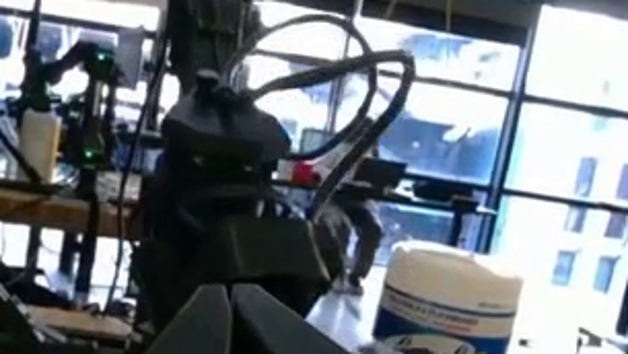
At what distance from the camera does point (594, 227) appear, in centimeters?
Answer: I'd estimate 515.4 cm.
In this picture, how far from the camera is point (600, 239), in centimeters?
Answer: Its depth is about 516.3 cm.
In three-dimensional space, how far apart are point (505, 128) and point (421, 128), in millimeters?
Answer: Straight line: 581 mm.
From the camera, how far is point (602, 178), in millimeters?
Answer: It's about 5147 mm away.
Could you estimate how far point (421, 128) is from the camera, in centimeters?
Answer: Around 492.5 cm.
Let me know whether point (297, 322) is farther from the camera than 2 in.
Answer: Yes.
